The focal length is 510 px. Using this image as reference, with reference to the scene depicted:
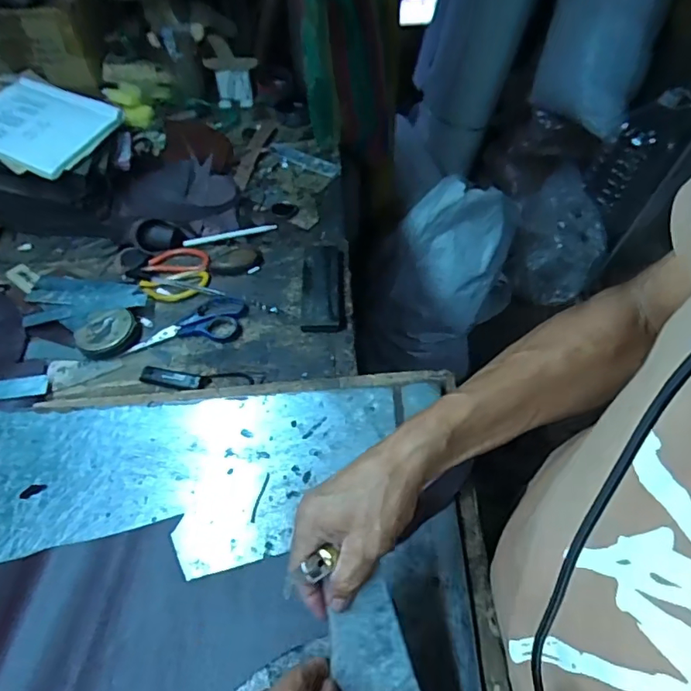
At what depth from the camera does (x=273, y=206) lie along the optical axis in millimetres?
820

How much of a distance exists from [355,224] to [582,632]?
1020 mm

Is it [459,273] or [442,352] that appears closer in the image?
[459,273]

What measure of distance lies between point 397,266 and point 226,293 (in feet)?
2.11

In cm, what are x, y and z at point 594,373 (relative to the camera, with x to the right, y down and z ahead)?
(18.4, 2.1, 38.1)

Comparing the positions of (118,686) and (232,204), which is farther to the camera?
(232,204)

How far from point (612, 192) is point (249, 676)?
1.56m

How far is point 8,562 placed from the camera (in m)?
0.51

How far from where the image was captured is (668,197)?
139.1 centimetres

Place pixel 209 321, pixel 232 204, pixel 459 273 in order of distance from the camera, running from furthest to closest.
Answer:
pixel 459 273 → pixel 232 204 → pixel 209 321

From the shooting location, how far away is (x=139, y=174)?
831mm

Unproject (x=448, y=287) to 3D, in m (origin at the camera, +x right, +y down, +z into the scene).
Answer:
(0.257, -0.145, 1.278)

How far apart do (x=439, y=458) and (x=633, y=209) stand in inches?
57.44

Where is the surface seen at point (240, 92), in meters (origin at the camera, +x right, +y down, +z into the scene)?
(-0.207, -0.498, 1.012)

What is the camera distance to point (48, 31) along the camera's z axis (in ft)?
3.08

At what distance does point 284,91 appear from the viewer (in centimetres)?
100.8

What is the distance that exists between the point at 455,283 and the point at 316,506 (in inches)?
39.33

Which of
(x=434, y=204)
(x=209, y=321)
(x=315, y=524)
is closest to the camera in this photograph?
(x=315, y=524)

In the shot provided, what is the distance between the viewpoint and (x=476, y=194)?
3.745 feet

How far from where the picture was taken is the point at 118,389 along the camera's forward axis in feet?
2.12

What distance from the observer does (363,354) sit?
1370 mm

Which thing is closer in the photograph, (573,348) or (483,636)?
(573,348)

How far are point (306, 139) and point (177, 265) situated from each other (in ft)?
1.22
